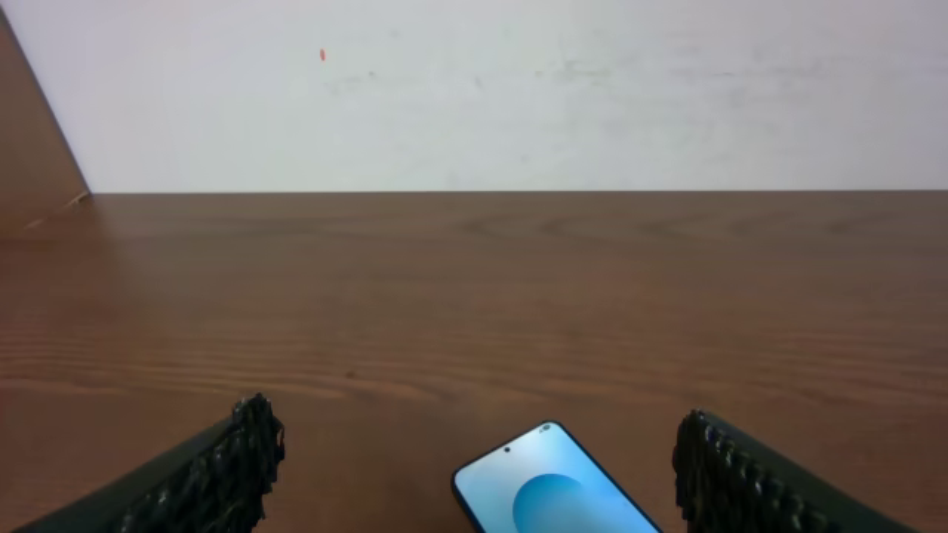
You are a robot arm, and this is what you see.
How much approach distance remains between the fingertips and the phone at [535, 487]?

4 inches

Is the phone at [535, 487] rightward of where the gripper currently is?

Yep

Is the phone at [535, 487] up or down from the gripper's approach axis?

Down

